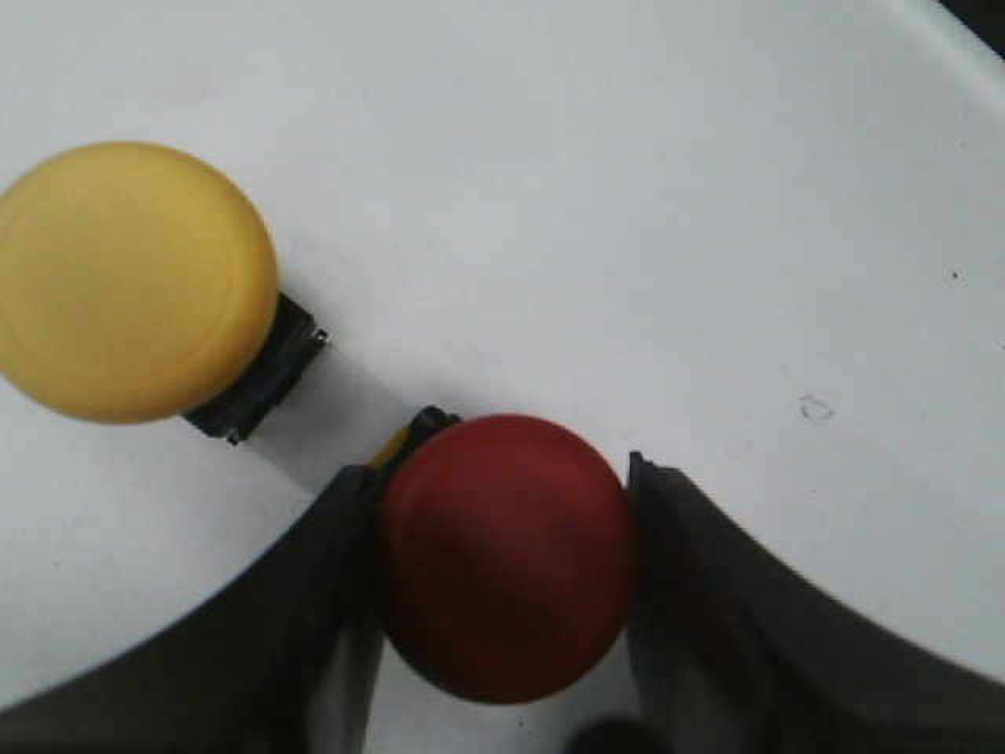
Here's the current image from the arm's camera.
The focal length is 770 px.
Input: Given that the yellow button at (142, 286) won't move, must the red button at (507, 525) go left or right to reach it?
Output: left
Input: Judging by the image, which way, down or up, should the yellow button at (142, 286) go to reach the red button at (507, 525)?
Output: down
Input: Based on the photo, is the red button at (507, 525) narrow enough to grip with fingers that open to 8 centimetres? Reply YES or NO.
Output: YES.
